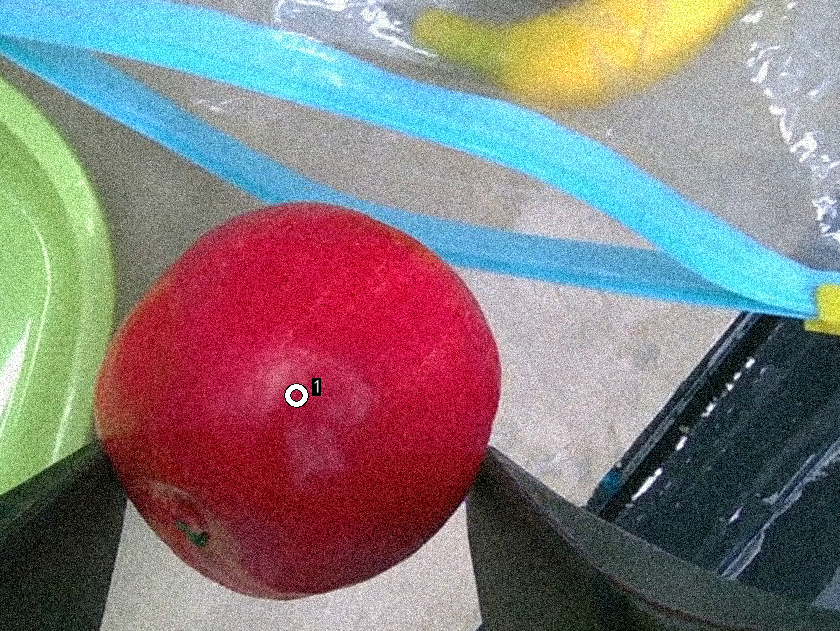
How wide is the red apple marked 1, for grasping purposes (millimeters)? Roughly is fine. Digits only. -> 72
